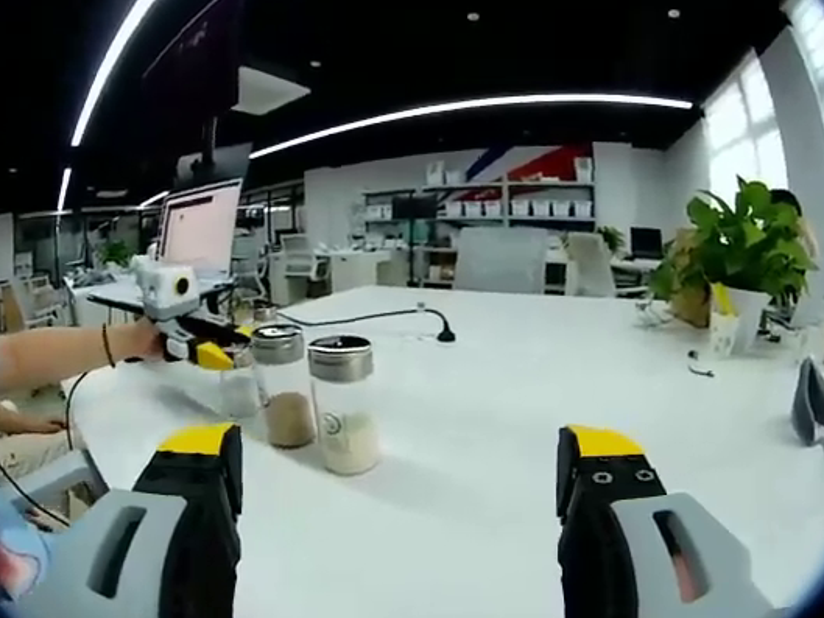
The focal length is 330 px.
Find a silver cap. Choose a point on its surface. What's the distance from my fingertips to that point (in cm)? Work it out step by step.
Where the fingertips would meet: at (428, 416), depth ≈ 12.8 cm
Silver cap: at (340, 360), depth ≈ 25.1 cm
Ahead = object depth - fingertip depth = 25.1 - 12.8 = 12.3 cm
Right of the fingertips ≈ -5.9 cm
Down from the fingertips ≈ 0.6 cm
Distance = √(ahead² + right² + down²) = √(12.3² + (-5.9)² + 0.6²) = 13.7 cm
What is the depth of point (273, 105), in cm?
319.4
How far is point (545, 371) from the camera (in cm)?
48.1
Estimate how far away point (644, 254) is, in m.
2.563
